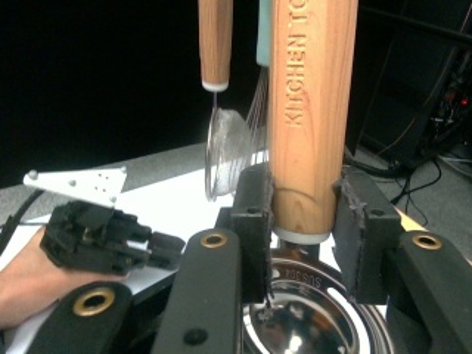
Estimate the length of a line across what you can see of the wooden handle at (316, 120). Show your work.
Real size ~ 2.1 cm
Opposite edges: (271, 119), (344, 122)
Apparent size = sqrt((344 - 271)**2 + (122 - 119)**2) = 73 px
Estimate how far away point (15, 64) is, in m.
1.008
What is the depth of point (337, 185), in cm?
9.5
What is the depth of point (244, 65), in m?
1.459
